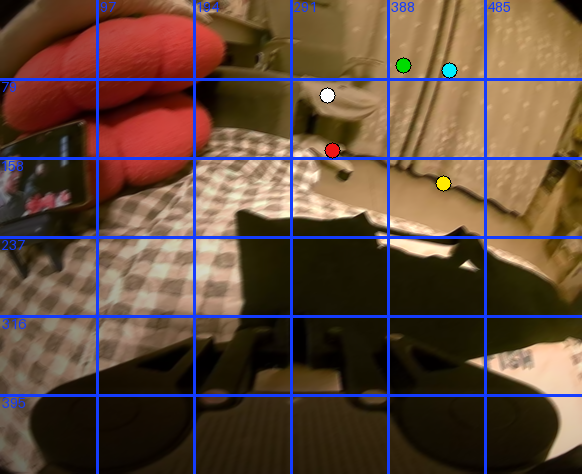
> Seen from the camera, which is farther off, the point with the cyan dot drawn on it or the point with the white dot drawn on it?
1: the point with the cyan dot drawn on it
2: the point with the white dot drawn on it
1
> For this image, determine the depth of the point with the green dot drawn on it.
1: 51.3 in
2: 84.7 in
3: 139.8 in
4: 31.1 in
1
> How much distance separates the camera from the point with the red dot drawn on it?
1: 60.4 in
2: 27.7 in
1
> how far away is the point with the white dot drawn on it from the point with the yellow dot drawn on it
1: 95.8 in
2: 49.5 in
2
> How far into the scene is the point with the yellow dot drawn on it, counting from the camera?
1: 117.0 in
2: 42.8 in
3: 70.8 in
3
